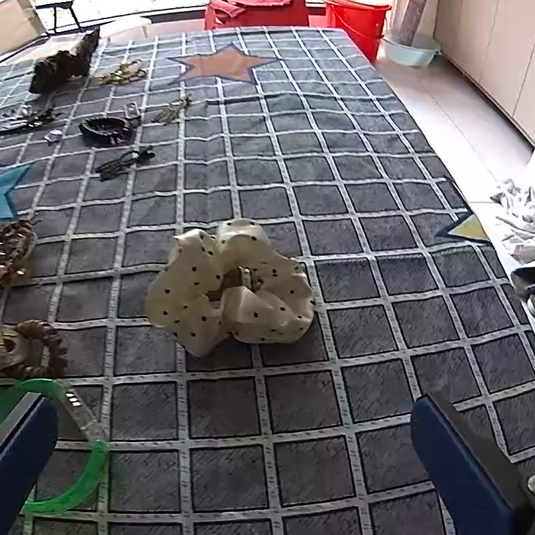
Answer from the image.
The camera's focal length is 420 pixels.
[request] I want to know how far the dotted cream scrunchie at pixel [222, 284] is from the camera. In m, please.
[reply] 0.229m
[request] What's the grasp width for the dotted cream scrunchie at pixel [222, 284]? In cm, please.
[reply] 6.2cm
